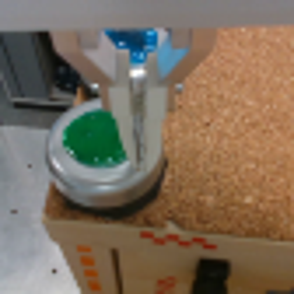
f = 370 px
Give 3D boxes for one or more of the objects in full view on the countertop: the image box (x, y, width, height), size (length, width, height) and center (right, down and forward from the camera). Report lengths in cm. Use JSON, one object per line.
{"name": "silver round tin", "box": [46, 102, 118, 108], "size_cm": [6.5, 5.1, 3.9], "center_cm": [-2.8, 1.3, 22.1]}

